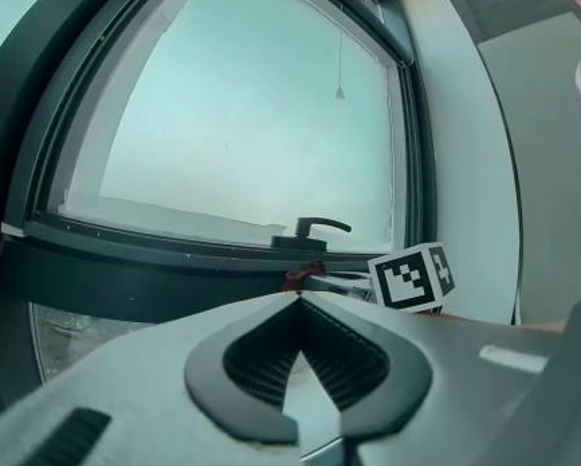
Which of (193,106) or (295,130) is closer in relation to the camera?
(193,106)

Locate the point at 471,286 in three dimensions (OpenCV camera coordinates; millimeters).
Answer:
(523, 179, 481)

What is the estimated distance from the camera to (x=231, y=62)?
300 mm

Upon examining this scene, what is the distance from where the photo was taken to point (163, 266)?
0.725 feet

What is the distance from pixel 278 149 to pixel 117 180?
0.283 meters

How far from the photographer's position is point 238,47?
0.302 metres

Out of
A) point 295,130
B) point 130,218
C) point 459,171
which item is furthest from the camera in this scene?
point 459,171

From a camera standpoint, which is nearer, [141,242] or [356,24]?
[141,242]

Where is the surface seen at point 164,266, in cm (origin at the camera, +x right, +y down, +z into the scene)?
(-14.8, 4.4, 22.2)

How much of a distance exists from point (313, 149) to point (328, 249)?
227 millimetres

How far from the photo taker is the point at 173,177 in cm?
27.8

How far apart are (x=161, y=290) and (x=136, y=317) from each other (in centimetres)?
4.7

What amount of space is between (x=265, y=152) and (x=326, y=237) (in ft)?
0.748

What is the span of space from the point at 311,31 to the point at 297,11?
3.08 inches

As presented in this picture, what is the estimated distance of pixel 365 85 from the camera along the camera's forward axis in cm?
53.1

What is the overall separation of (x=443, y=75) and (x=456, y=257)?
664 millimetres

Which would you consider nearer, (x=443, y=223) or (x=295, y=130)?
(x=295, y=130)

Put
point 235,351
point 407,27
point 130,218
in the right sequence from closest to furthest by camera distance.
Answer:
1. point 235,351
2. point 130,218
3. point 407,27

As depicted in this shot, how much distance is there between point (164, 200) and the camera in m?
0.274

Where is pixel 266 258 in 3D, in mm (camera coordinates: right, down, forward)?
(-36, 38, 303)

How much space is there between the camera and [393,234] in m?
0.608

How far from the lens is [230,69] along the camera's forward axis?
301 millimetres

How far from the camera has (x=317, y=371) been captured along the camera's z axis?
0.344 feet
